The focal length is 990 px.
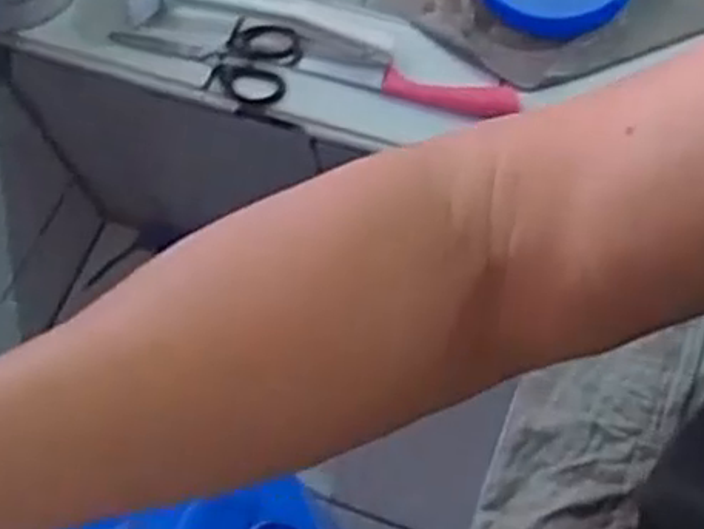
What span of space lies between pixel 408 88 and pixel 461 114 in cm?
4.3

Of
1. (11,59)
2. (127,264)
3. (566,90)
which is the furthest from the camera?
(127,264)

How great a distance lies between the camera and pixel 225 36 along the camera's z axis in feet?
2.424

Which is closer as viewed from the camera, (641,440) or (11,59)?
(641,440)

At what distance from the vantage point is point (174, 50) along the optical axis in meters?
0.747

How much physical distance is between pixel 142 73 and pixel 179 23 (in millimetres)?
46

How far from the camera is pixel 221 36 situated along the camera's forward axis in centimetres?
74.0

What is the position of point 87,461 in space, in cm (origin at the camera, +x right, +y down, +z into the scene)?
(-8.8, 6.6, 34.6)

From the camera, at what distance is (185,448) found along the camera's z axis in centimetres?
35.7

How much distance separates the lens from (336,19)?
0.727 m

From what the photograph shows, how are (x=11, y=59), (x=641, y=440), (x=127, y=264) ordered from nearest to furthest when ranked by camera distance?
(x=641, y=440), (x=11, y=59), (x=127, y=264)

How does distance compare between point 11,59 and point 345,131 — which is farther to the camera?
point 11,59

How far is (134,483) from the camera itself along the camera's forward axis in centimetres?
35.7

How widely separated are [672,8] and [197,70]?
35.1 centimetres

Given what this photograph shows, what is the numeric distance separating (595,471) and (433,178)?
0.306 meters

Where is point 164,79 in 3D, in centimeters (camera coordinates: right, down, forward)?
(-13.7, -13.6, 74.3)

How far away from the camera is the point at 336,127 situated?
70.7 cm

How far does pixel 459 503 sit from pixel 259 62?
41.9cm

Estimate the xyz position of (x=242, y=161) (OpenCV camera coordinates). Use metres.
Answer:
(-0.090, -0.087, 0.842)

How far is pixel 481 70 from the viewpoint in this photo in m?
0.700

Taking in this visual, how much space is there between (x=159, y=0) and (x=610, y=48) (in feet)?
1.086

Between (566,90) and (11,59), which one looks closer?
(566,90)

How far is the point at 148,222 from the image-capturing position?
1.007 meters
